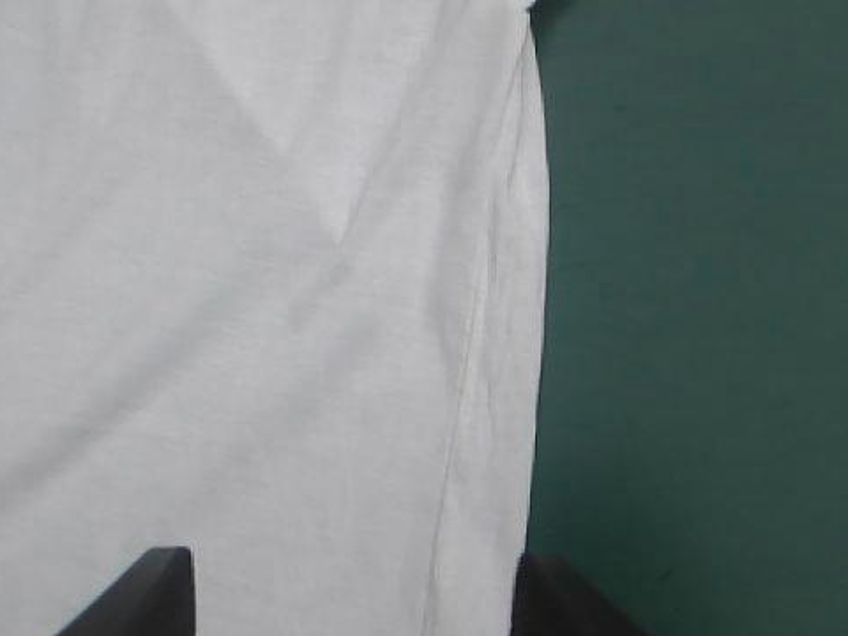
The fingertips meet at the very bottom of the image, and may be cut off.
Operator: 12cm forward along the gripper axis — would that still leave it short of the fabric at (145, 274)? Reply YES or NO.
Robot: YES
